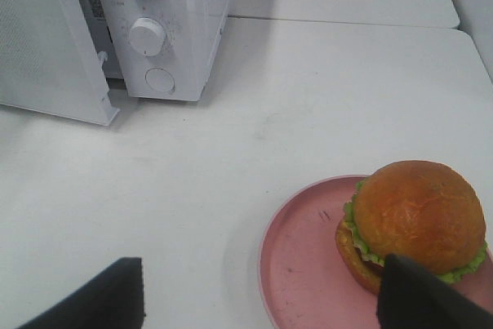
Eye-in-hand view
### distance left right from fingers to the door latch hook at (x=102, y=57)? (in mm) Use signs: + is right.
-177

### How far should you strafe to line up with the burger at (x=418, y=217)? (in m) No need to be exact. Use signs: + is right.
0.12

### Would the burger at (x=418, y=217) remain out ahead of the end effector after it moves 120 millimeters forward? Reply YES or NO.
YES

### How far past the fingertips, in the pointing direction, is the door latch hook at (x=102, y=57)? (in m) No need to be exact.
0.40

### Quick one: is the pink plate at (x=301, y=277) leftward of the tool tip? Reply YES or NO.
NO

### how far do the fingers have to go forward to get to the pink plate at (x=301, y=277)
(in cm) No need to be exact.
22

